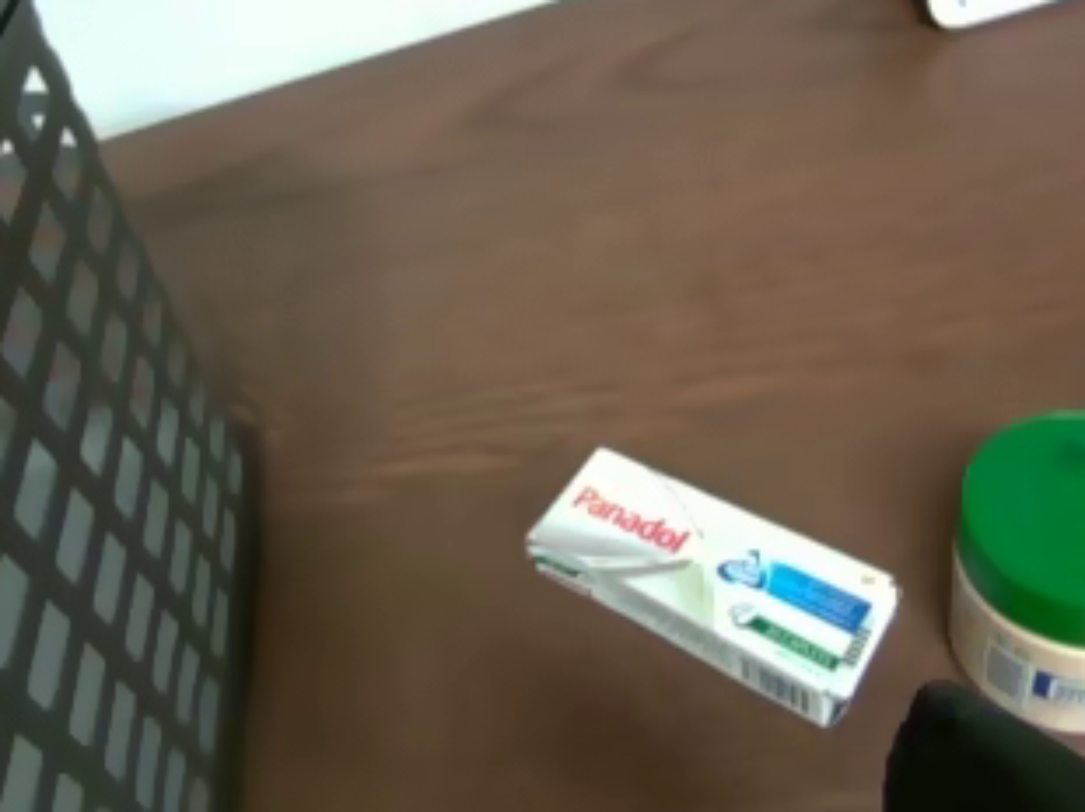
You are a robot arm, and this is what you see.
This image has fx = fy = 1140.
Input: Edge to edge, how wide is the white Panadol box seen at [726, 582]? Reply in plain English.
Output: I'd estimate 51 mm.
Input: How far away does the white Panadol box seen at [726, 582] sit from the point where this was shot? Reply in plain English.
Output: Roughly 388 mm from the viewpoint.
Input: Check the length of the white Panadol box seen at [726, 582]. Reply in plain English.
Output: I make the white Panadol box seen at [726, 582] about 121 mm.
